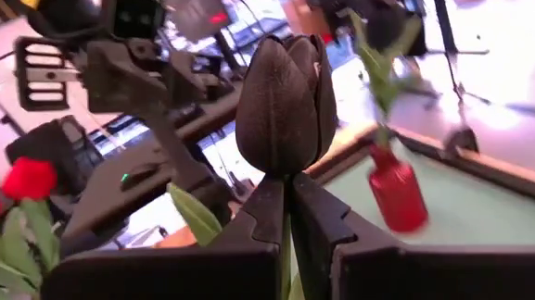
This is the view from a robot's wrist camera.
For the red vase, is its width over 3 inches? Return a boolean.
Answer: false
Tell me how far into the scene the red vase sits, measured from the camera. Reply in plain English.
Answer: The distance between the lens and the red vase is 15 inches.
